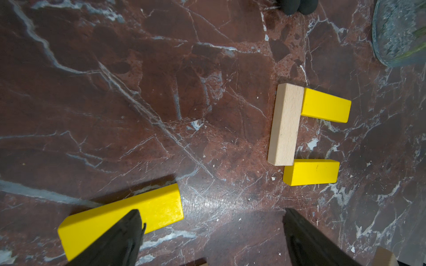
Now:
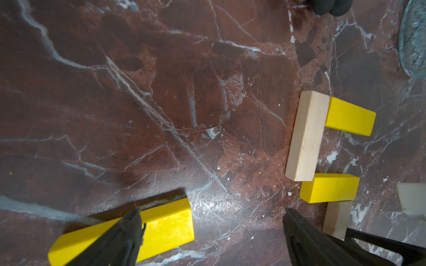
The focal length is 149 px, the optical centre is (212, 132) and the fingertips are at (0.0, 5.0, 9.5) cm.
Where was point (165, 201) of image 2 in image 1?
[157, 186]
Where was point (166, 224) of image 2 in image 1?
[157, 204]
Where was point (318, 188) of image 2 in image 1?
[299, 171]
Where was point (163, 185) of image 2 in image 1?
[154, 172]
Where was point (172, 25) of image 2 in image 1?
[154, 32]
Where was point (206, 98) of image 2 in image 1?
[188, 94]
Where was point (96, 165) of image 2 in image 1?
[95, 155]
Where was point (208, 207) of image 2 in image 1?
[196, 191]
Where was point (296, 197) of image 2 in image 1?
[280, 182]
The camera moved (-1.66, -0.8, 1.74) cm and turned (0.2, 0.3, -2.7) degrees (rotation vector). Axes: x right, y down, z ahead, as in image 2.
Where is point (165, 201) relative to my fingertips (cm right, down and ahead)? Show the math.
Match in image 1: (157, 186)
Lens distortion: small
Without the rotation = (157, 186) rotated by (-0.2, -0.3, 2.7) degrees = (154, 184)
Shift in y = 184 − 201 = -17 px
Pixels from centre = 184 − 132 = 52 px
Depth = (focal length × move down − pixels from centre × move ahead) ÷ shift = (149 × (-0.8) − 52 × 1.74) ÷ (-17) = (-119.2 − 90.48) ÷ (-17) = -209.68 ÷ (-17) = 12.3 cm
Right of the camera ≈ -3.9 cm
Down from the camera ≈ 5.3 cm
Offset = (right, down, depth) − fingertips = (-3.9, 5.3, 12.3) − (0.0, 5.0, 9.5) = (-3.9, 0.3, 2.8) cm
Between the fingers? no
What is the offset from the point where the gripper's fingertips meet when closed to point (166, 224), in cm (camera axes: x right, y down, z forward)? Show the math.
Match in image 1: (157, 204)
Lens distortion: small
Without the rotation = (157, 204) rotated by (-0.2, -0.3, 2.7) degrees = (153, 202)
Shift in y = 202 − 224 = -22 px
Pixels from centre = 202 − 132 = 70 px
Depth = (focal length × move down − pixels from centre × move ahead) ÷ shift = (149 × (-0.8) − 70 × 1.74) ÷ (-22) = (-119.2 − 121.8) ÷ (-22) = -241 ÷ (-22) = 11.0 cm
Right of the camera ≈ -3.4 cm
Down from the camera ≈ 6.4 cm
Offset = (right, down, depth) − fingertips = (-3.4, 6.4, 11.0) − (0.0, 5.0, 9.5) = (-3.4, 1.4, 1.5) cm
Between the fingers? no
